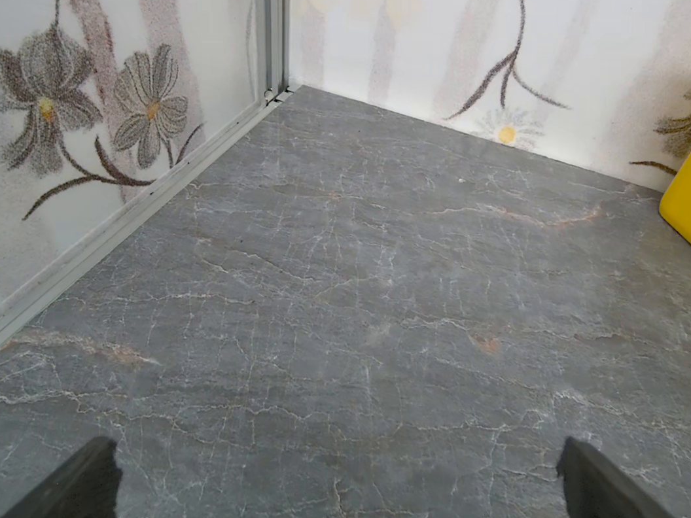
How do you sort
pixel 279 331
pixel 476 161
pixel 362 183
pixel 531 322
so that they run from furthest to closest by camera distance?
pixel 476 161 → pixel 362 183 → pixel 531 322 → pixel 279 331

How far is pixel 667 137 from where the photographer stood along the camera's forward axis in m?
0.465

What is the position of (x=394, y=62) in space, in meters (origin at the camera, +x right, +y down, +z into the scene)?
(0.061, -0.227, 0.520)

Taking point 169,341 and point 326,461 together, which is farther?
point 169,341

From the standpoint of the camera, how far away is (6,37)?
10.98 inches

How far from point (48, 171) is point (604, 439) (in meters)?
0.423

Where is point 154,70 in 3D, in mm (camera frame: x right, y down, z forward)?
(-179, -166, 393)

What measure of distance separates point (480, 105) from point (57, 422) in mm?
492

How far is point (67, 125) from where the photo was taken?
33.7 centimetres

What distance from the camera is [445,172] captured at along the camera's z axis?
43.4 centimetres

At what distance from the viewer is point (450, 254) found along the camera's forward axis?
1.176ft

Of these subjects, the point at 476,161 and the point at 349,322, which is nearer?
the point at 349,322

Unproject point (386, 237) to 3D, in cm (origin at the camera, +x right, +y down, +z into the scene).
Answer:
(3.4, -1.8, 36.2)

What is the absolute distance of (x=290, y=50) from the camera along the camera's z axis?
554mm

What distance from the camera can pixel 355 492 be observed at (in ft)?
0.782

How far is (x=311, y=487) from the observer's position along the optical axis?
23.8 centimetres

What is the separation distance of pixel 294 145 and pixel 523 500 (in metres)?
0.333

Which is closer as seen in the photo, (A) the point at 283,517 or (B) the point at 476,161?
(A) the point at 283,517

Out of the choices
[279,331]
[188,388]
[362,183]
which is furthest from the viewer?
[362,183]

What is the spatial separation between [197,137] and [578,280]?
37.0 centimetres

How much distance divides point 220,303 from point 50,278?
4.90 inches

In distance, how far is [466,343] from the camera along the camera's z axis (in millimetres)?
305

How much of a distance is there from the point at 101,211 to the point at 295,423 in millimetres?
241
